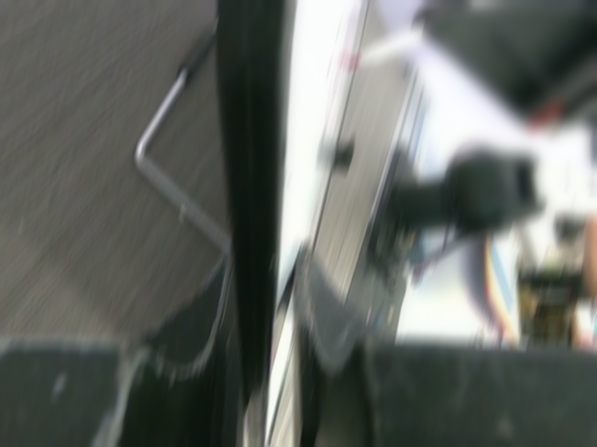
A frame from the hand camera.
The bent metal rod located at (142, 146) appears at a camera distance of 253 millimetres.
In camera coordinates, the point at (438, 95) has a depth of 781 millimetres.
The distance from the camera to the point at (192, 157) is 288 millimetres.
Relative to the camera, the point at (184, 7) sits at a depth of 301 millimetres.
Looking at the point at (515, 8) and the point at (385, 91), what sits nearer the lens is the point at (515, 8).
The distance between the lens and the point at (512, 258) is 1065 millimetres.
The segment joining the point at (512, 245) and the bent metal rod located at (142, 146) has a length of 1036 millimetres.
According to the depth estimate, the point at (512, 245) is 1107 millimetres from the camera.
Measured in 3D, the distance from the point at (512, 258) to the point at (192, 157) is 953 millimetres.
